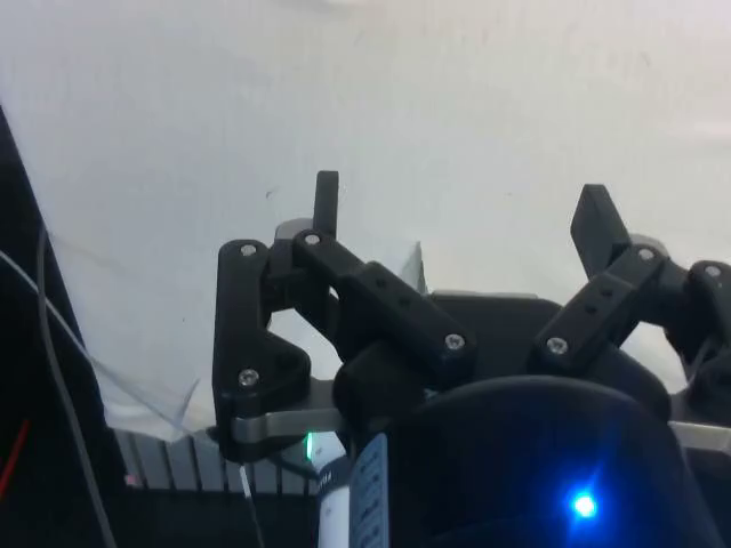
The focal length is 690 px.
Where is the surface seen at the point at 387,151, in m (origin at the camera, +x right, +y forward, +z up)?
(0.018, 0.628, 0.122)

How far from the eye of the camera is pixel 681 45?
0.551 meters

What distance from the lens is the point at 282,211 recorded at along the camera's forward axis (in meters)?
0.682

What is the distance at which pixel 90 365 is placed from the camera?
86.7 centimetres

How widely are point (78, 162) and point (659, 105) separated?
518 millimetres

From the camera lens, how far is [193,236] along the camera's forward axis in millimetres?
710

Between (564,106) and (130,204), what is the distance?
415 mm

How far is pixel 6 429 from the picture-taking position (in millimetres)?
1167

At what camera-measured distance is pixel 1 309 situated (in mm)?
888

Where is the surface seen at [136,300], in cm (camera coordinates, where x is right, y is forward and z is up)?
(-25.9, 78.1, -1.6)

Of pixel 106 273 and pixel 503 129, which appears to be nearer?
pixel 503 129

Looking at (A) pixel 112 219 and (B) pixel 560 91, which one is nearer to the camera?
(B) pixel 560 91

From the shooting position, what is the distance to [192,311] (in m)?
0.790

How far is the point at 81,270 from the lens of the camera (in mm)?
749

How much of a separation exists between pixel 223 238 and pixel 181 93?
0.163 m

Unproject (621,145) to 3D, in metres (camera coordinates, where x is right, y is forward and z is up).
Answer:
(0.225, 0.618, 0.124)

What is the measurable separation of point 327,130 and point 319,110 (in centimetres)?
2.1

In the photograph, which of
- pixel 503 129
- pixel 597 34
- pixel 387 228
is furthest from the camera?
pixel 387 228

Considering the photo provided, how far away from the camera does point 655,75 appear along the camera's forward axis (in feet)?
1.872

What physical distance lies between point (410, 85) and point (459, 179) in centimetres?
10.8

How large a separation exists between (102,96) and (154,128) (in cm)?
4.9

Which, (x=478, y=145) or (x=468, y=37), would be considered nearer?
(x=468, y=37)

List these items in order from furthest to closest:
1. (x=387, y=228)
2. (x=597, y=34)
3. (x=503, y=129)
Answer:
(x=387, y=228) → (x=503, y=129) → (x=597, y=34)
